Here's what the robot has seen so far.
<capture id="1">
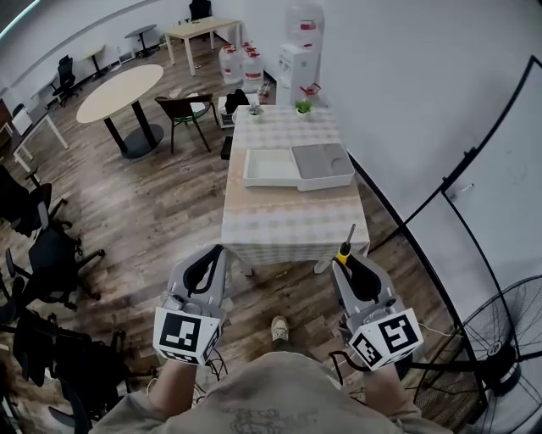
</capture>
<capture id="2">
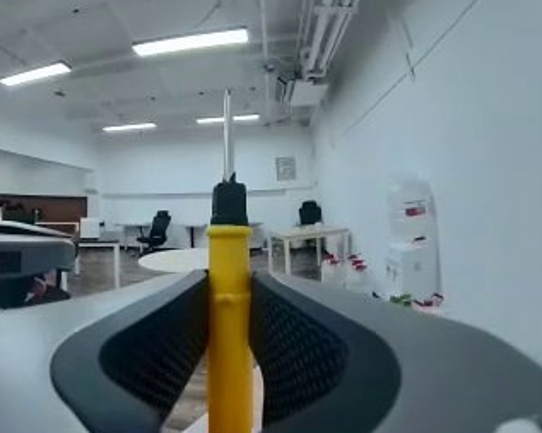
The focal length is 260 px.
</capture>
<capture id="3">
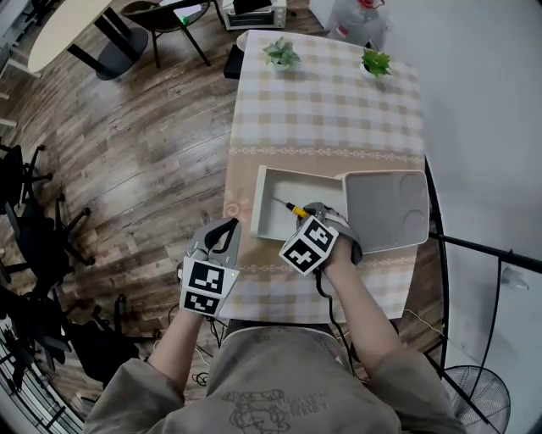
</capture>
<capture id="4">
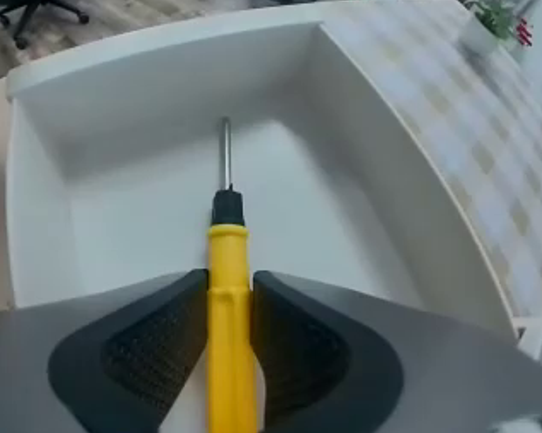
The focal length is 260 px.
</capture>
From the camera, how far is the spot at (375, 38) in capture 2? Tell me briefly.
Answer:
About 2.04 m from the camera.
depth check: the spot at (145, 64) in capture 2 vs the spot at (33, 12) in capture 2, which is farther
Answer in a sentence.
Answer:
That's the spot at (145, 64) in capture 2.
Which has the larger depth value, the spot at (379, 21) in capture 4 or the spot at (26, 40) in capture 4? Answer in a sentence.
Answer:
The spot at (26, 40) in capture 4 is more distant.
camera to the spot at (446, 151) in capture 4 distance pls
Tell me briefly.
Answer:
Looks like 0.21 m.
